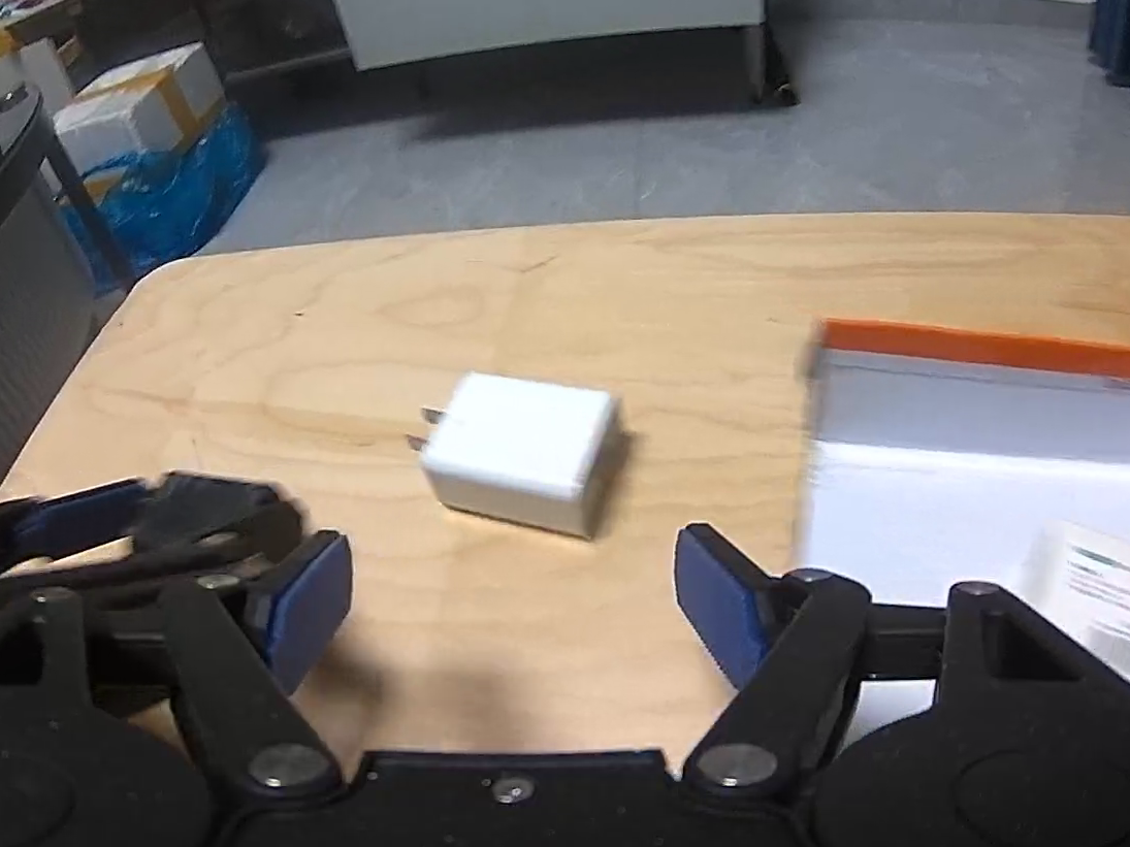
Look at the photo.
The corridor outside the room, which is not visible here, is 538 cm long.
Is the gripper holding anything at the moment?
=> No, nothing
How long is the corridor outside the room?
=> The corridor outside the room is 538 cm long.
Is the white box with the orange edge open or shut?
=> Open
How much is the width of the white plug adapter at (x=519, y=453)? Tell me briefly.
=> Roughly 5.4 cm.
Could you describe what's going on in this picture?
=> A black gripper with blue pads reaches over a light wooden table where a white plug adapter with two metal prongs is lying. To the right is a white box with an orange edge, and behind the table there is a grey floor with a taped white box and some blue plastic.
